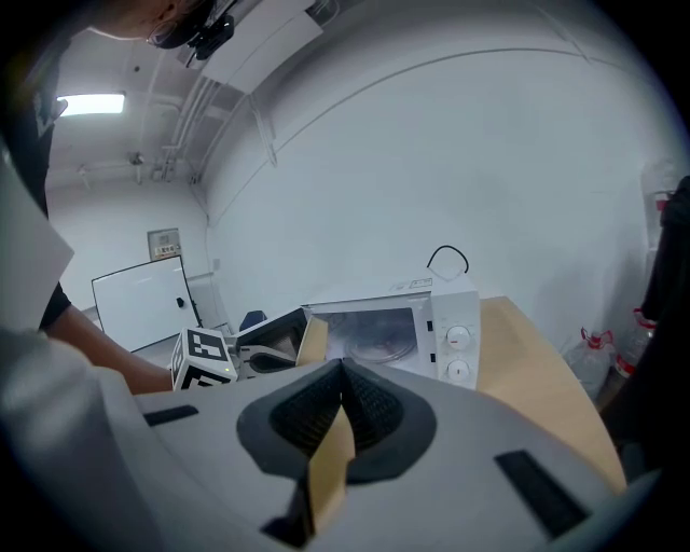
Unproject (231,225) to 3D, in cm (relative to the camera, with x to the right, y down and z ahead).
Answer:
(-123.5, -56.6, 152.5)

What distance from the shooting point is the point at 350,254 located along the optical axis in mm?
945

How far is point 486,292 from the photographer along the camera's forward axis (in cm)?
63.8

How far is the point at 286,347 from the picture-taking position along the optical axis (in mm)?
392

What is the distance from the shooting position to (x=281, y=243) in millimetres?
1191

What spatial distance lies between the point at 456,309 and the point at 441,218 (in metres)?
0.615

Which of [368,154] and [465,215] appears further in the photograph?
[368,154]

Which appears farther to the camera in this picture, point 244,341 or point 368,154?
point 368,154

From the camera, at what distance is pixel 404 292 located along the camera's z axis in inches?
12.14

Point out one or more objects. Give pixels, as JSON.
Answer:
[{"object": "container", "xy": [313, 341]}, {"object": "microwave", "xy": [399, 322]}]

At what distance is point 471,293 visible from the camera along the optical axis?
0.219m

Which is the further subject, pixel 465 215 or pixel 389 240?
pixel 389 240

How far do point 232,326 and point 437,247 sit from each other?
8.288ft

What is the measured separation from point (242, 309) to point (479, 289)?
7.205 ft

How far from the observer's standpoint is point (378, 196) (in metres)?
0.793

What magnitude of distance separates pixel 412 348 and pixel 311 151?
4.009 ft

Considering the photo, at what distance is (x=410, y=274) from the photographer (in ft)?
2.652

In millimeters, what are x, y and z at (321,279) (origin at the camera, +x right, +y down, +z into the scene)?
(-154, 14, 1086)
